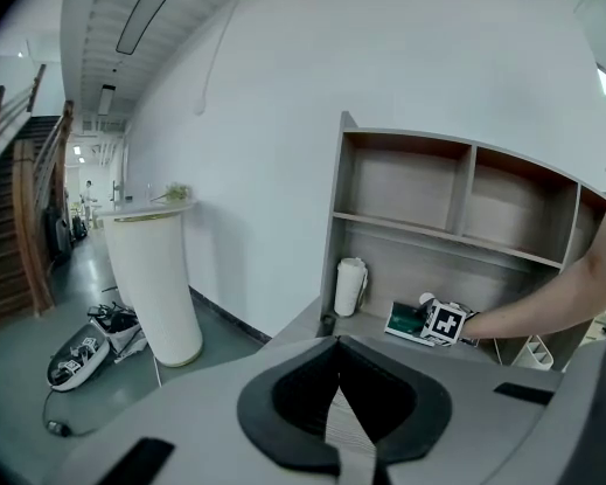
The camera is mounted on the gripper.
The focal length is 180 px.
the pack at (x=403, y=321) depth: 17 inches
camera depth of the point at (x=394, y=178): 18 inches
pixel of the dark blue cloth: dark blue cloth not found
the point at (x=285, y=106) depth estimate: 24 inches
